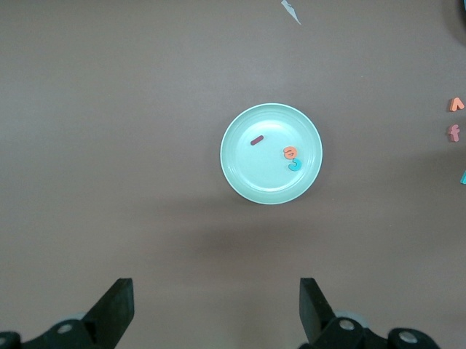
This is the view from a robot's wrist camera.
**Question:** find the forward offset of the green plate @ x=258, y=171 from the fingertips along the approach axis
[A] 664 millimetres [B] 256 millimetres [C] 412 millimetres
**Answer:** C

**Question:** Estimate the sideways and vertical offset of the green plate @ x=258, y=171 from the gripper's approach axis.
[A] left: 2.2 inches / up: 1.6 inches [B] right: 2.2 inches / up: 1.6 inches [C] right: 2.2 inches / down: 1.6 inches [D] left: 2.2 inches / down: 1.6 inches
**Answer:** B

